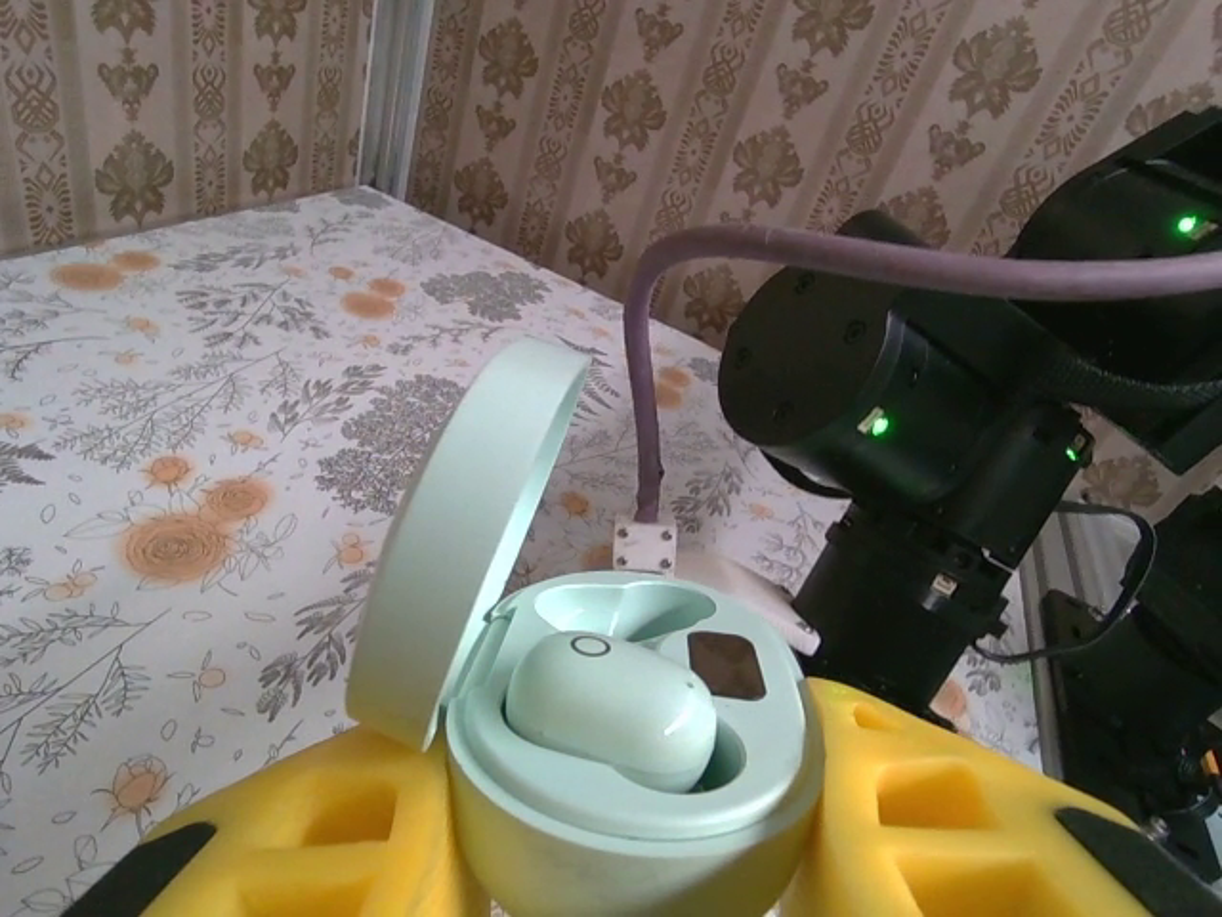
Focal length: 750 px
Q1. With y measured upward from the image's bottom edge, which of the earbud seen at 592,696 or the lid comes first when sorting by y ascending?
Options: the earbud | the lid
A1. the earbud

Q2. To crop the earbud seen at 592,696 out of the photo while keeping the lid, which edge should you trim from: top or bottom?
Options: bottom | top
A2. bottom

